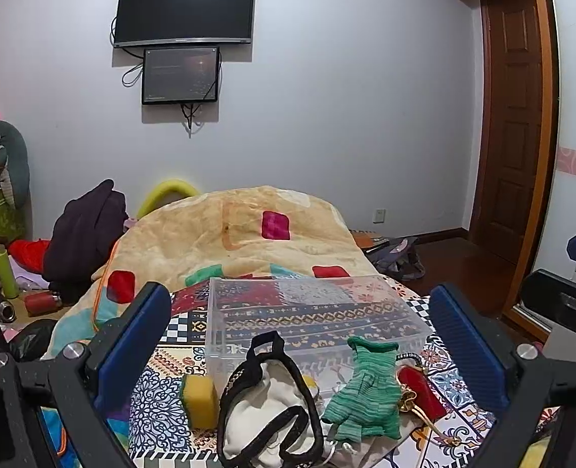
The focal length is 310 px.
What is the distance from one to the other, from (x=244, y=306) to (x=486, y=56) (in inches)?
95.24

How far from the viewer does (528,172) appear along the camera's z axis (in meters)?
1.565

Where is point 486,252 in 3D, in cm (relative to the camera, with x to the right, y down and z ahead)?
(151.4, 18.6, 204.4)

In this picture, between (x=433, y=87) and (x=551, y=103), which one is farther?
(x=433, y=87)

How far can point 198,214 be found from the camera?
869 millimetres

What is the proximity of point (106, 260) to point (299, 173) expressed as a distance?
3.999 ft

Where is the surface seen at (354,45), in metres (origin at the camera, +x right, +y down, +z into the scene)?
(0.386, -1.099, 1.553)

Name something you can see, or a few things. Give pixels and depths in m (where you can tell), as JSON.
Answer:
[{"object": "green knitted glove", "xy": [364, 391], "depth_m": 0.246}, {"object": "TV", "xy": [184, 6], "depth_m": 1.188}, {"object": "red pouch", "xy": [422, 391], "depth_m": 0.278}, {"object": "yellow sponge", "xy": [198, 396], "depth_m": 0.243}, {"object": "yellow quilt", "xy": [240, 234], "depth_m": 0.860}, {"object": "clear plastic box", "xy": [311, 320]}]

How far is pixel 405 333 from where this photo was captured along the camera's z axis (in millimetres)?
385

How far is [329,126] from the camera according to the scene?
66.94 inches

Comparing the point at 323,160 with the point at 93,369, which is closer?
the point at 93,369

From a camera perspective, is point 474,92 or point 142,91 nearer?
point 142,91

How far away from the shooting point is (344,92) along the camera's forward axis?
1646mm

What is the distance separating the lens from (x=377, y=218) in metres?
2.020

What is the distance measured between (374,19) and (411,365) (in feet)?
6.296

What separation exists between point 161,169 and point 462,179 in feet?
6.970

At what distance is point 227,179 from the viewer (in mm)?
1664

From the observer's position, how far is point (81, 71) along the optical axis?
121.4cm
